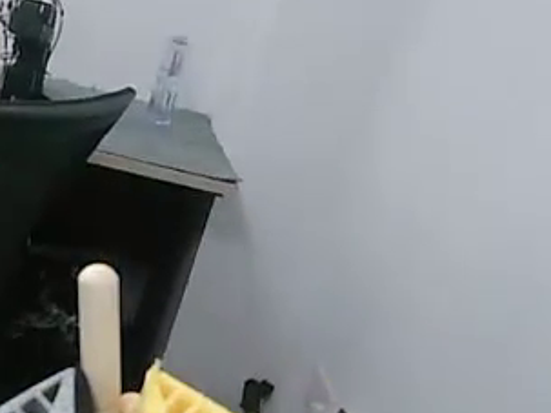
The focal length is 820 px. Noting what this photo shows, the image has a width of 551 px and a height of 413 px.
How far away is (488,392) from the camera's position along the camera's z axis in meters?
1.297

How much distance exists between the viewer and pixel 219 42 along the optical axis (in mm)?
2064

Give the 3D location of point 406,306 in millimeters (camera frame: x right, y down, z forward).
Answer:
(237, 184, 1573)

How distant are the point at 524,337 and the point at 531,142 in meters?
0.287

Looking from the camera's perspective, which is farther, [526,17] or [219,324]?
[219,324]

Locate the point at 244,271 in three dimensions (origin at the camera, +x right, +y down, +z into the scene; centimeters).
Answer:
(-7.8, 16.7, 212.2)

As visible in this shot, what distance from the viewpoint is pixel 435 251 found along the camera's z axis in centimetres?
150.1

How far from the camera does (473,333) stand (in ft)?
4.455

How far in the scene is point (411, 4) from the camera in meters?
1.738

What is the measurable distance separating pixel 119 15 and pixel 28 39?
2.191 feet

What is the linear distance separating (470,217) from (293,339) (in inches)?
29.15

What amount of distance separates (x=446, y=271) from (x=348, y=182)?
0.487 metres

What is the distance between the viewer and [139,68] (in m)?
2.048

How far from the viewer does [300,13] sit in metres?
2.102

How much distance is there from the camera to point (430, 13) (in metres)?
1.673

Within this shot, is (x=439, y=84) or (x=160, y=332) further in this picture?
(x=160, y=332)

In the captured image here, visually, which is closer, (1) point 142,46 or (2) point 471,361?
(2) point 471,361
